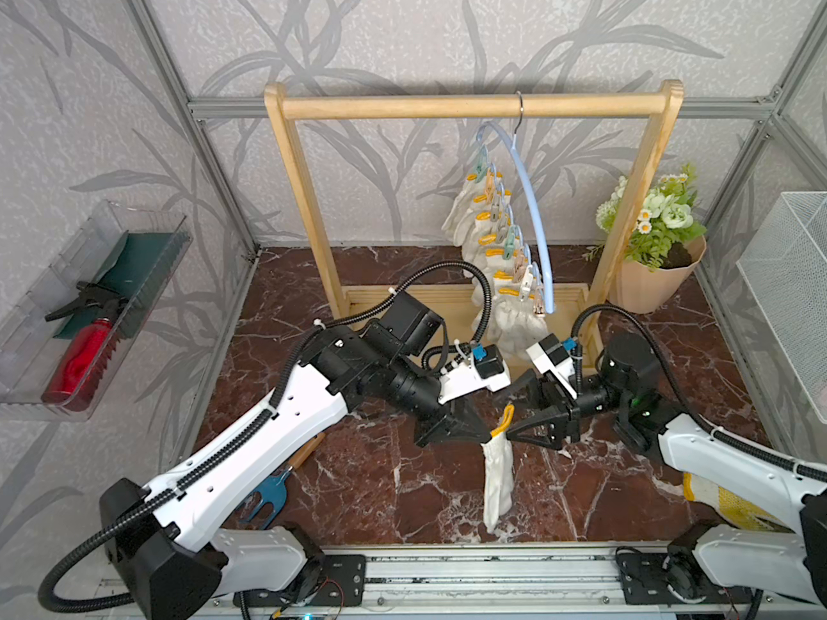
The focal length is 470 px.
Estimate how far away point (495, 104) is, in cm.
61.2
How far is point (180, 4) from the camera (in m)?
0.826
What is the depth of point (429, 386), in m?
0.591
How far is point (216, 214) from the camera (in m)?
1.113
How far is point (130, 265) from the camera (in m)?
0.767
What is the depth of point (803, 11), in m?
0.837
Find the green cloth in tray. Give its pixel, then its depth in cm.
(136, 265), 76.7 cm
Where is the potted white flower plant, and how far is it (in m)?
(667, 242), 0.858 m
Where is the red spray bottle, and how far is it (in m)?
(86, 354), 0.605 m
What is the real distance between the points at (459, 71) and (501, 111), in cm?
36.8
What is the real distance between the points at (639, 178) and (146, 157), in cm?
86.2
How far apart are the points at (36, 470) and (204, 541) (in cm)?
42.3
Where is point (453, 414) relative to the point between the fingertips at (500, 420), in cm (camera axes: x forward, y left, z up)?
-10.1, 6.6, 3.6
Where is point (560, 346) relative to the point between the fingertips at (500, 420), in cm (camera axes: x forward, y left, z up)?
-4.6, -7.5, 11.1
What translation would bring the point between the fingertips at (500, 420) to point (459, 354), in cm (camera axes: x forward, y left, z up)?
-9.2, 5.9, 10.7
